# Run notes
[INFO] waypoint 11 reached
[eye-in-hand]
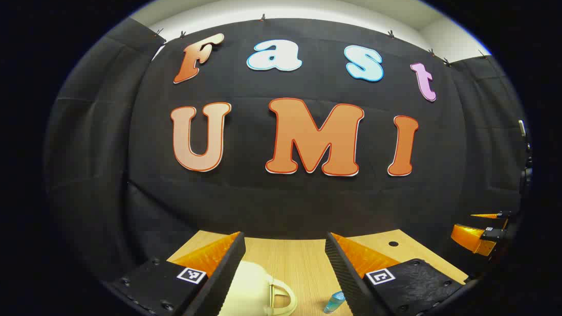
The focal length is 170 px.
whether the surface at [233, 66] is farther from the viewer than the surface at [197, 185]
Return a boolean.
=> false
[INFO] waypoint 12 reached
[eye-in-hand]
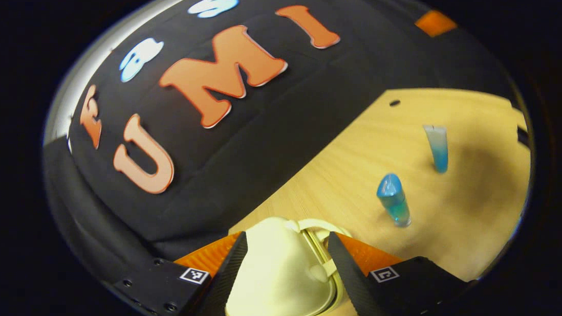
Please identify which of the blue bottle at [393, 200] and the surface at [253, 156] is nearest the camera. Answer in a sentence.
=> The closer one is the blue bottle at [393, 200].
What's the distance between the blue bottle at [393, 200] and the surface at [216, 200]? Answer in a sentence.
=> It's about 0.645 meters.
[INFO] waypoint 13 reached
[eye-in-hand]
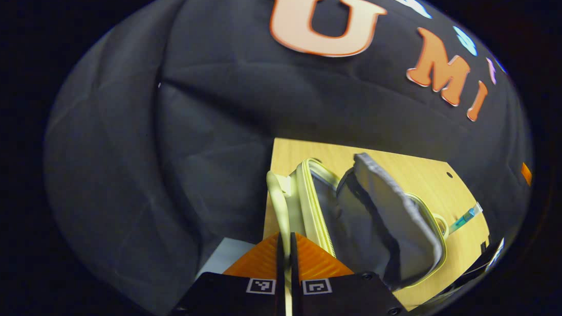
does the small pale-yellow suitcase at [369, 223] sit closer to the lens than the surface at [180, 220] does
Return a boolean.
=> true
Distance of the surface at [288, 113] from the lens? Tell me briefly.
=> About 0.518 meters from the camera.
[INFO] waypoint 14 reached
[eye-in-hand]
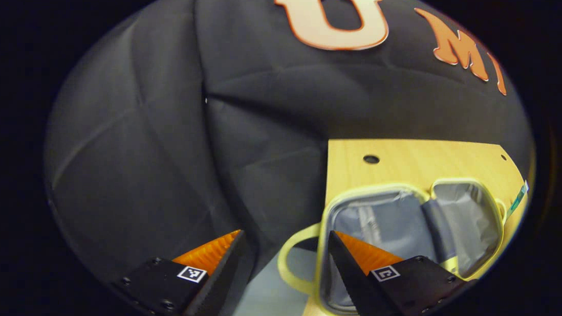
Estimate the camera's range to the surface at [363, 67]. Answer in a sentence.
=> The depth is 0.360 meters.
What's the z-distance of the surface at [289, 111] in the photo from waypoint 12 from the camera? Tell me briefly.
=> Close to 0.600 meters.
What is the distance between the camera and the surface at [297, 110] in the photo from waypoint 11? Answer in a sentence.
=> It's 0.538 meters away.
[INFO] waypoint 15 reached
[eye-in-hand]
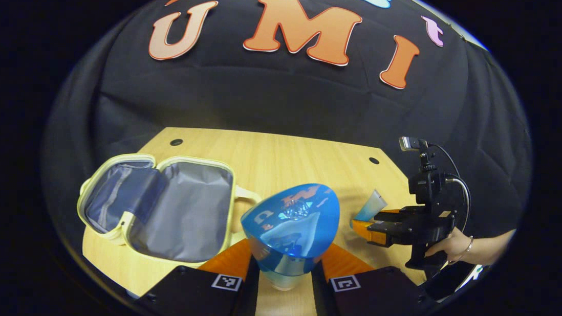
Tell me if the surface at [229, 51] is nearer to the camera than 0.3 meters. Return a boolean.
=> false
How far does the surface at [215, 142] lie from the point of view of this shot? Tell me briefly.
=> Roughly 0.590 meters from the viewpoint.
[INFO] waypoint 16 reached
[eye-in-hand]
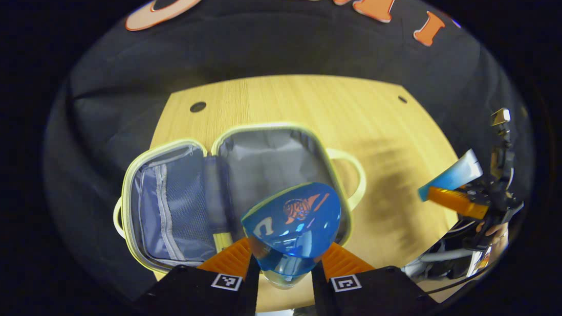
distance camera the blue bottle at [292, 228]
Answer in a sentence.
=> That's 0.067 meters.
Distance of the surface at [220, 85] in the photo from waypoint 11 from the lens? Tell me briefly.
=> Around 0.525 meters.
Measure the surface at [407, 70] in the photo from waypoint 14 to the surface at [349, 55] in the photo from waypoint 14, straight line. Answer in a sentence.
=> I get 0.200 meters.
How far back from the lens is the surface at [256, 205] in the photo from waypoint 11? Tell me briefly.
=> 0.644 meters.
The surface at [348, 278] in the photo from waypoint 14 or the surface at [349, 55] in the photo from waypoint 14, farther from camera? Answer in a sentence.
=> The surface at [349, 55] in the photo from waypoint 14 is farther.
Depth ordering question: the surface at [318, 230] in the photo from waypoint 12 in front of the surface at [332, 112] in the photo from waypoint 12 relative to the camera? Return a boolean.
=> true
